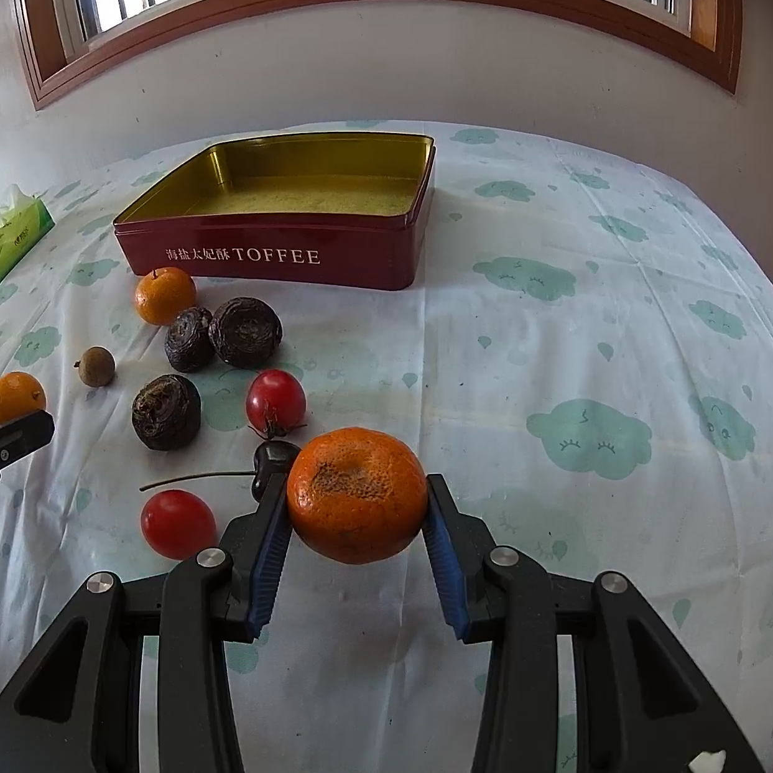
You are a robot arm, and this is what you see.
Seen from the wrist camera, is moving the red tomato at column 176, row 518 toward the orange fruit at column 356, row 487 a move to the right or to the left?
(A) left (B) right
(B) right
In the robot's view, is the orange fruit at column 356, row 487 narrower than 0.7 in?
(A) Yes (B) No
(B) No
